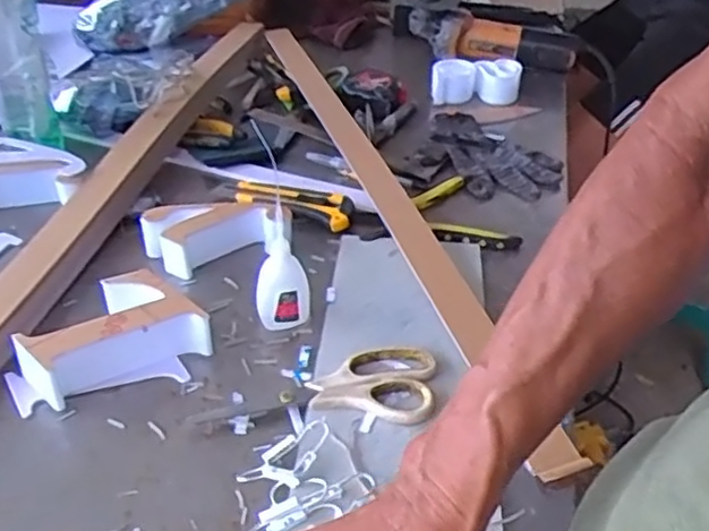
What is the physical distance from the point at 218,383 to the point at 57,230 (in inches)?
9.72

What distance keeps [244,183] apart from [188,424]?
1.086 ft

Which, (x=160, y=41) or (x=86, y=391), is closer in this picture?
(x=86, y=391)

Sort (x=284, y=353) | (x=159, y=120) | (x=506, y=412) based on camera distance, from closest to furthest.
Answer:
(x=506, y=412)
(x=284, y=353)
(x=159, y=120)

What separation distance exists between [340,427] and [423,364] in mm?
91

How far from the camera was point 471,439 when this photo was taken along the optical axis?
36.5cm

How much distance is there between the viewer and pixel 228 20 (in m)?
1.227

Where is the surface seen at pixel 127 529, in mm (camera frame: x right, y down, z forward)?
(-145, 168, 485)

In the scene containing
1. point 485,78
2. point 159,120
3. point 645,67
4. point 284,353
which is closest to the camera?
point 284,353

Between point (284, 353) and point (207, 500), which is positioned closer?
point (207, 500)

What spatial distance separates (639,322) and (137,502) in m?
0.335

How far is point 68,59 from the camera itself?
1102 mm

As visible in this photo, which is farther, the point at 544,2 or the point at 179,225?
the point at 544,2

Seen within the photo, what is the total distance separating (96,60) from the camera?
1.115 m

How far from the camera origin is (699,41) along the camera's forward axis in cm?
127.2

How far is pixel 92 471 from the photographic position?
525 mm

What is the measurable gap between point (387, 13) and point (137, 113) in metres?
0.584

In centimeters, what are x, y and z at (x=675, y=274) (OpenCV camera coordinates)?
(15.6, 0.4, 36.6)

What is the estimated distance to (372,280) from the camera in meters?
0.702

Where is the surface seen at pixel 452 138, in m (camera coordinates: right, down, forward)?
(0.121, -0.156, 0.926)

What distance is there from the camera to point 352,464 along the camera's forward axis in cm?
52.3

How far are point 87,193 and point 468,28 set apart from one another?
0.658 meters

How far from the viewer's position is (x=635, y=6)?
61.01 inches
